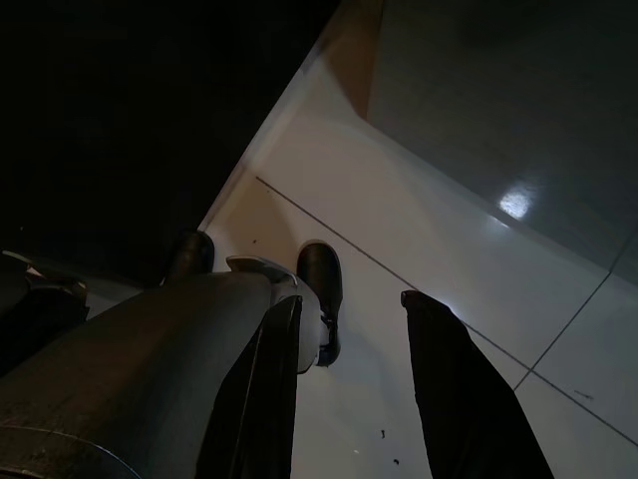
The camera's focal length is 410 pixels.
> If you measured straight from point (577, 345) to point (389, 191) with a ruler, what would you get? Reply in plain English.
Point (577, 345) and point (389, 191) sit about 0.357 meters from each other.
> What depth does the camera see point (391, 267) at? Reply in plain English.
The photo places point (391, 267) at a depth of 0.615 meters.
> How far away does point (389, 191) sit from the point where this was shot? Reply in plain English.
Looking through the camera, point (389, 191) is about 0.616 meters away.
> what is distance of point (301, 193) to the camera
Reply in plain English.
The distance from the camera to point (301, 193) comes out to 0.625 meters.
